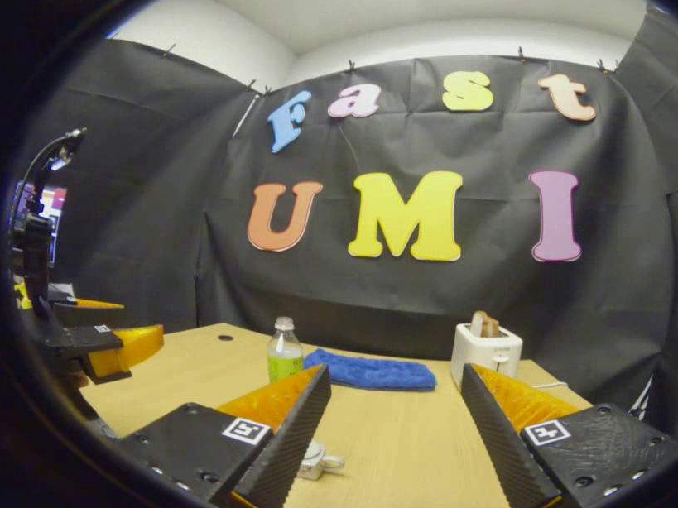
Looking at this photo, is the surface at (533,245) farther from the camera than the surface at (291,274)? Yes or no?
No.
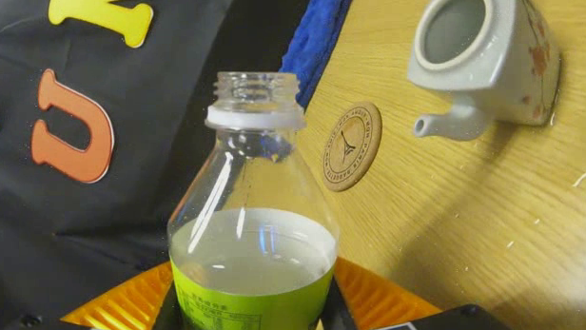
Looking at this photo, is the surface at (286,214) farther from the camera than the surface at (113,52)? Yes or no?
No.
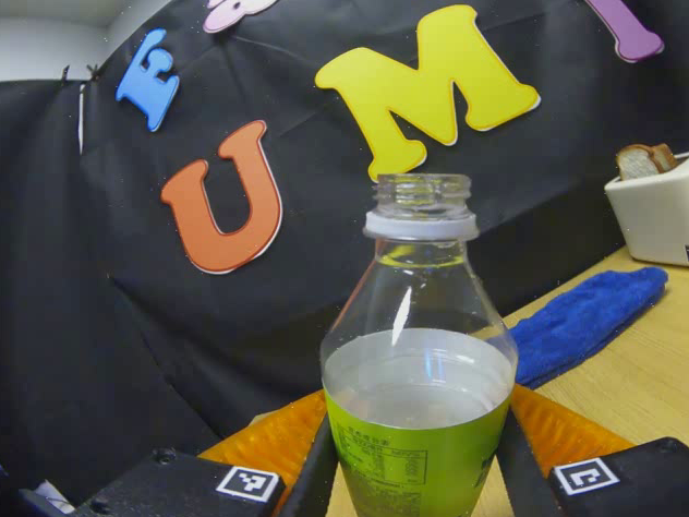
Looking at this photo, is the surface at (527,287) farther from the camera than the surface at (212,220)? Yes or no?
No.
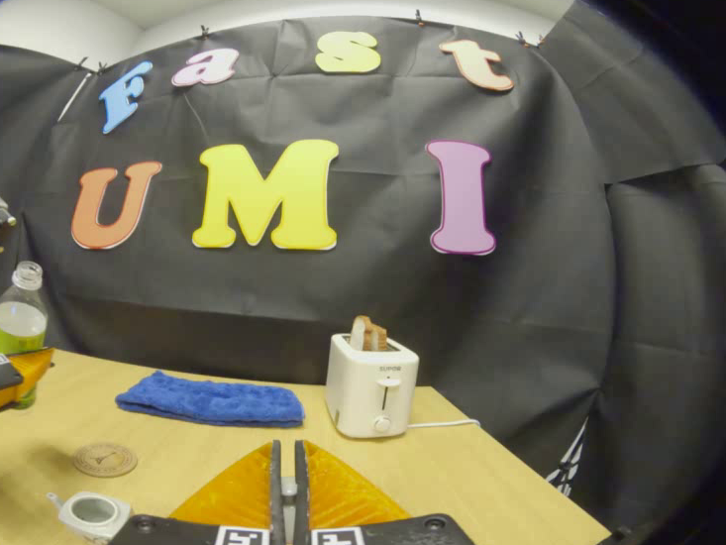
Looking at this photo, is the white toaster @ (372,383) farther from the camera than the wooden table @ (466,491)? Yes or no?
Yes.
